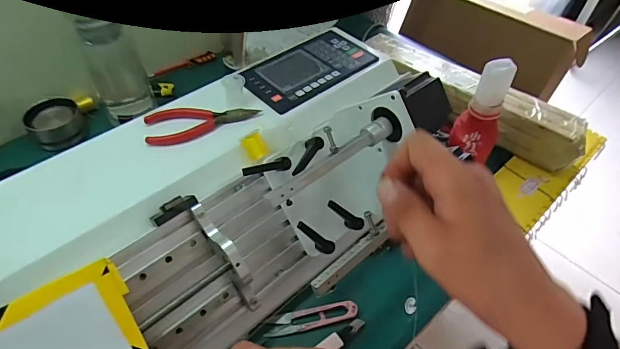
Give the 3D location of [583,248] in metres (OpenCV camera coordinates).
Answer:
(1.059, 0.285, 1.552)

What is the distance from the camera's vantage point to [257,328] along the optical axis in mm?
431

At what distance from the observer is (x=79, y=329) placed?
0.30m

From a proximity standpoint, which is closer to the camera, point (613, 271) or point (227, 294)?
point (227, 294)

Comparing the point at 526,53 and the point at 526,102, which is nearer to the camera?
the point at 526,102

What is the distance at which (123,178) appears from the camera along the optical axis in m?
0.41

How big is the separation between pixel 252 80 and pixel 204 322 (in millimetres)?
283

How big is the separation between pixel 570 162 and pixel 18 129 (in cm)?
82.1

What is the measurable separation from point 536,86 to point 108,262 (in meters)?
0.82

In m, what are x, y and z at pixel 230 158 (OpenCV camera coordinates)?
(-0.084, -0.017, 0.427)

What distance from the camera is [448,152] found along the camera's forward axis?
27.4 centimetres

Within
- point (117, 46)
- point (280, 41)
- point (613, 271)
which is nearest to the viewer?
point (117, 46)

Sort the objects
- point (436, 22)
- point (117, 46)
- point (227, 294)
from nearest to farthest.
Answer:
point (227, 294) < point (117, 46) < point (436, 22)

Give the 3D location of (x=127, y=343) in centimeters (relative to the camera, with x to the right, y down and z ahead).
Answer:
(-14.0, 13.0, 30.8)

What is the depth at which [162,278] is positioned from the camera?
0.36 m

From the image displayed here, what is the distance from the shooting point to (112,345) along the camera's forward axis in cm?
30.4

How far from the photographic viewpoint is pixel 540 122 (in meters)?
0.56

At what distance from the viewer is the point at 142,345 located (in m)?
0.31

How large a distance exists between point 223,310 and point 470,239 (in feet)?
0.81

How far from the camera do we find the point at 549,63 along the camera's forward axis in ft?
2.56

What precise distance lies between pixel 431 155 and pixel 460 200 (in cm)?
3.7

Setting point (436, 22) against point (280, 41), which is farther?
point (436, 22)

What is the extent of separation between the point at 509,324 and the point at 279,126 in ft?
0.92
